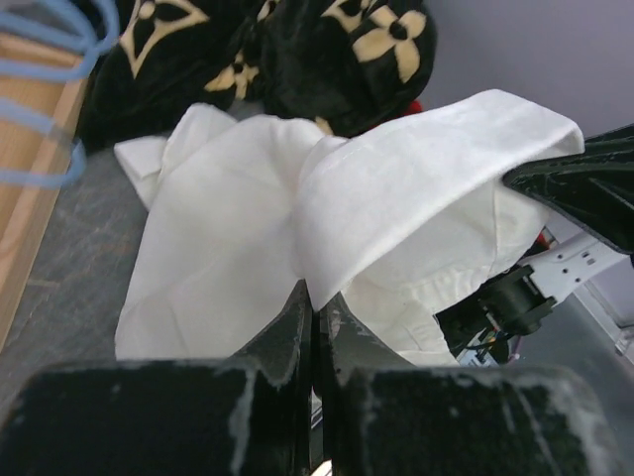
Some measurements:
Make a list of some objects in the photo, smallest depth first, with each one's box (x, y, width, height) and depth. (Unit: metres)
wooden box: [0, 34, 86, 315]; 0.398 m
black floral fabric: [78, 0, 359, 151]; 0.569 m

